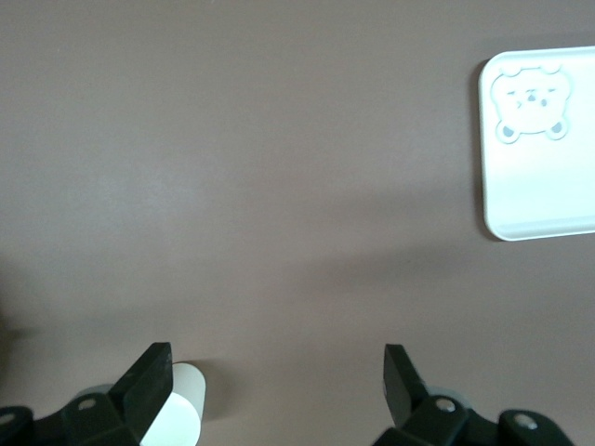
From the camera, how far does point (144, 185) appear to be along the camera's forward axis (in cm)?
40.9

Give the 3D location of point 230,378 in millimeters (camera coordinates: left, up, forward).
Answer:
(85, -184, 435)

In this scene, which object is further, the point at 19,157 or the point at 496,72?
the point at 496,72

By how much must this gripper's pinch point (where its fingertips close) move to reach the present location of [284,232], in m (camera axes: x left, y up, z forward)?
(0.008, 0.056, 0.261)

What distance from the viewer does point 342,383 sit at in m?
0.45

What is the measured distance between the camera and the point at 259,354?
435 millimetres

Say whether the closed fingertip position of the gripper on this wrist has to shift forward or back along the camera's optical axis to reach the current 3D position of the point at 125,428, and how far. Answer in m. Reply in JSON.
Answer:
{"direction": "back", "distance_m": 0.077}

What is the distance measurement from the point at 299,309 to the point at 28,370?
32.3 centimetres

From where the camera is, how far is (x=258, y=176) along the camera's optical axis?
1.369 ft

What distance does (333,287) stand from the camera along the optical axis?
43.5 centimetres

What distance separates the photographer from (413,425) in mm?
94

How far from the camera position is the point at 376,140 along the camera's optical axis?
16.69 inches

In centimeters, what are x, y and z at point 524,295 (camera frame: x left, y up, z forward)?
(-28.5, -8.6, 45.4)

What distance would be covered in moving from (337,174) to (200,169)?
0.16 metres

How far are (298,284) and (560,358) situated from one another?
35.6 cm

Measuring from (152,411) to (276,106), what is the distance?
349mm

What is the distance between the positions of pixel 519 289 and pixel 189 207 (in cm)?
41.9

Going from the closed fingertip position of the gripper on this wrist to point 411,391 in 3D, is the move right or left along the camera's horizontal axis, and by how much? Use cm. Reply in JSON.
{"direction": "right", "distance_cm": 4.6}

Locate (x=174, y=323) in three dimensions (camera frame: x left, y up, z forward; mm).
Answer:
(149, -114, 424)

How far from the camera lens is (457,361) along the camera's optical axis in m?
0.45

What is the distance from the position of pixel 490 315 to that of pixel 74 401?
468 mm

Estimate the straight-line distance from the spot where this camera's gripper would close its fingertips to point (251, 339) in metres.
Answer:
0.28

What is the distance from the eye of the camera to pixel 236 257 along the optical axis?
423mm
